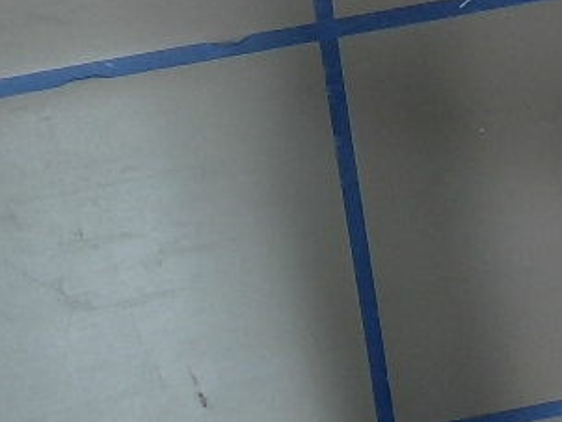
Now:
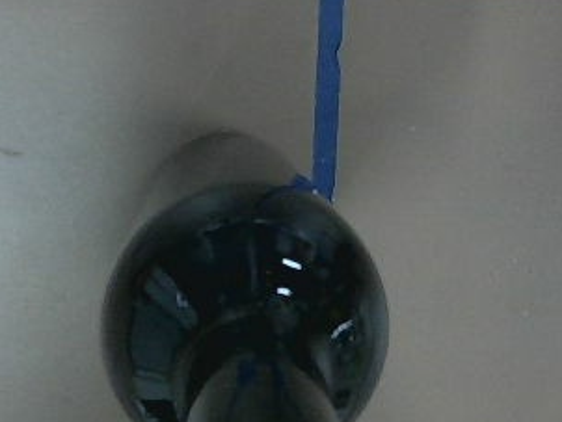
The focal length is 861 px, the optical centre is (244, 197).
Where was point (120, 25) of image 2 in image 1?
out of view
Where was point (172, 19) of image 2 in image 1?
out of view
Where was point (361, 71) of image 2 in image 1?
out of view
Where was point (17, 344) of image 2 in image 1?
out of view
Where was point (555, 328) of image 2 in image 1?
out of view
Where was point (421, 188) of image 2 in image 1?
out of view
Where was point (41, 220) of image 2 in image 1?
out of view
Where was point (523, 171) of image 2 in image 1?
out of view
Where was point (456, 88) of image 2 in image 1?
out of view
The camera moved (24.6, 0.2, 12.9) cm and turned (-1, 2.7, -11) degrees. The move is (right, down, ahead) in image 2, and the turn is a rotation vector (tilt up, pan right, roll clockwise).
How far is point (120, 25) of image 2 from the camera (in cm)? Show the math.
Same point in image 1: out of view, so can't triangulate
Depth ≈ 34.5 cm
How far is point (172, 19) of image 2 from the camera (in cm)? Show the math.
Same point in image 1: out of view, so can't triangulate
Depth ≈ 34.5 cm
